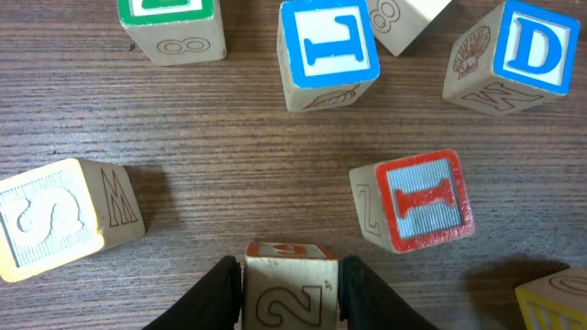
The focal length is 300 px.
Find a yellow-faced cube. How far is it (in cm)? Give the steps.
Pixel: (70, 214)
Edge pixels: (44, 166), (75, 258)
Span in pixels = sqrt((75 - 44)^2 + (258 - 166)^2) = 97 px
Actual span: about 3.0 cm
Depth = focal length * actual span / span in pixels = 300 * 3.0 / 97 = 9.3 cm
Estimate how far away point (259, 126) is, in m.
0.13
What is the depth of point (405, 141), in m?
0.13
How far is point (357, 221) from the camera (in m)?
0.13
